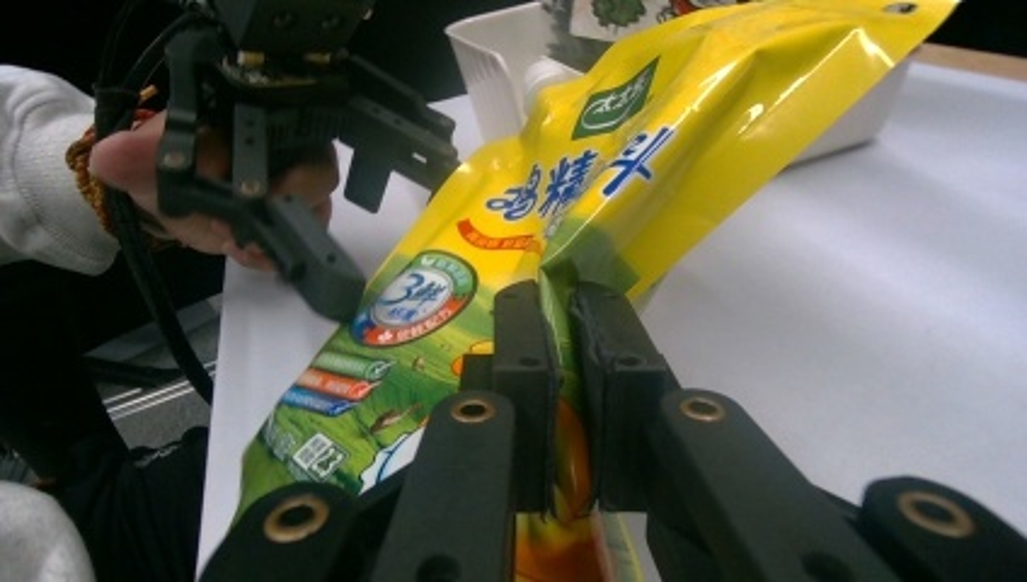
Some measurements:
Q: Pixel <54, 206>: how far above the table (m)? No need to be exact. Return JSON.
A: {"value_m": 0.07}
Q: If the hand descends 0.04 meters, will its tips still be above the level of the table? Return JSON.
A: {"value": true}
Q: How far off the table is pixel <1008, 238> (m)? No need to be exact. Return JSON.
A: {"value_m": 0.00}
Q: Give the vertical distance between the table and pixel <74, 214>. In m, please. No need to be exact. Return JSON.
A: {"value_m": 0.06}
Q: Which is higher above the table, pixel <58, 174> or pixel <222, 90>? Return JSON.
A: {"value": "pixel <222, 90>"}
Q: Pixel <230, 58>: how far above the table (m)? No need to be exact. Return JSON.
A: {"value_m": 0.12}
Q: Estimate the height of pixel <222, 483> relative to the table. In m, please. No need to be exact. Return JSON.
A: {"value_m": 0.00}
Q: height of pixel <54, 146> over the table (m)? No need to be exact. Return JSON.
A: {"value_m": 0.09}
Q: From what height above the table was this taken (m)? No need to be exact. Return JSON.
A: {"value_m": 0.16}
